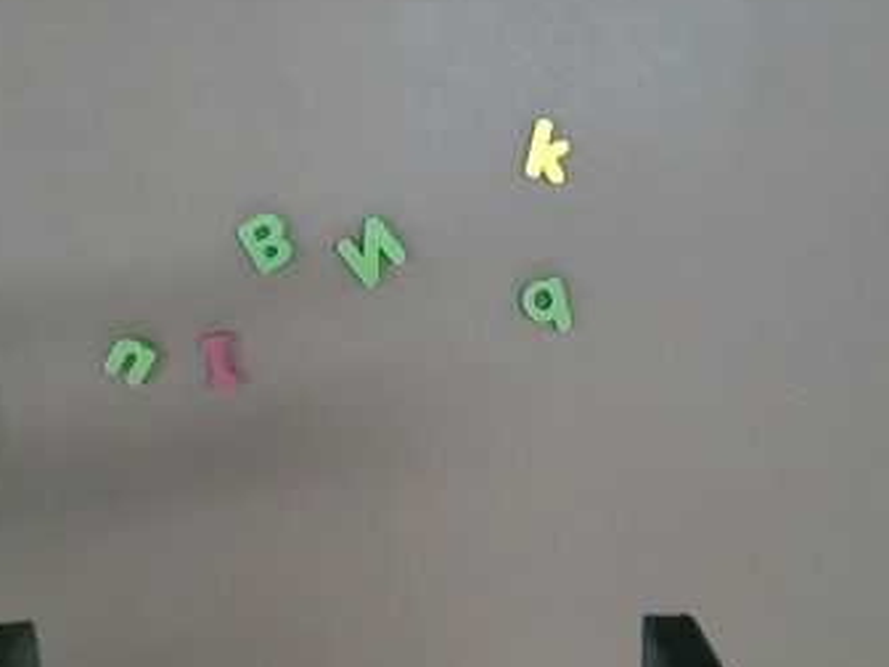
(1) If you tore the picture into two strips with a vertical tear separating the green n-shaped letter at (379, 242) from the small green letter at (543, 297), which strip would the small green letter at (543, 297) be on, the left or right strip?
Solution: Right
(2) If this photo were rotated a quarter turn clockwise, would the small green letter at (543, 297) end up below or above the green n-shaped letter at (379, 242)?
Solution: Below
